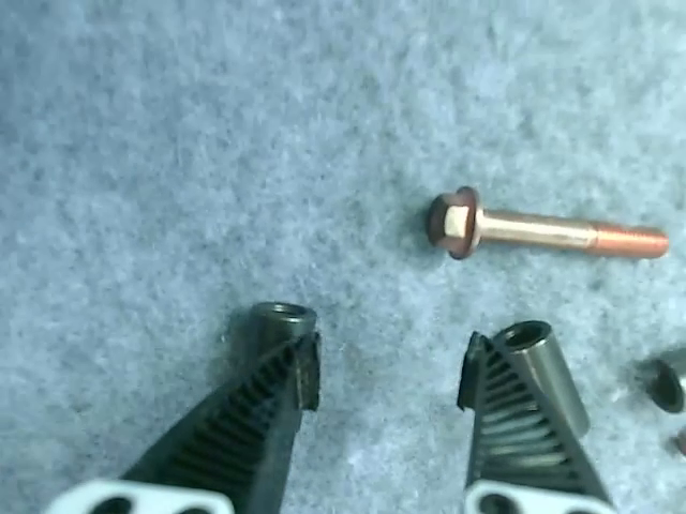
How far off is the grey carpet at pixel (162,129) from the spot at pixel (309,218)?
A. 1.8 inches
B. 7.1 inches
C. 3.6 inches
A
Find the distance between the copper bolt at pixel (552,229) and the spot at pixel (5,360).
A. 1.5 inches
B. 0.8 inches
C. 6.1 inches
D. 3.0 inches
C
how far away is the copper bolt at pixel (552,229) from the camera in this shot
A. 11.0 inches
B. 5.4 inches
B
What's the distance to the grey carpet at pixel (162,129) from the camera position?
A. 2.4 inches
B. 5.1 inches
B
